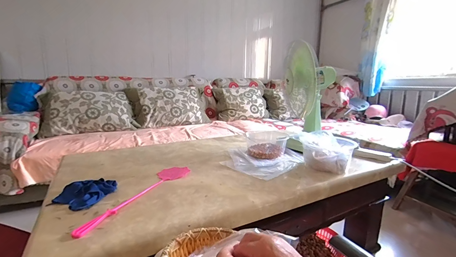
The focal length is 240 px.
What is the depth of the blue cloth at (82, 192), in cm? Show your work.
Edge pixels: (53, 199), (115, 191)
Actual span ≈ 20.5 cm
Span in pixels = √((115 − 53)² + (199 − 191)²) = 63 px
Depth = focal length × actual span ÷ span in pixels = 240 × 20.5 ÷ 63 = 78.1 cm
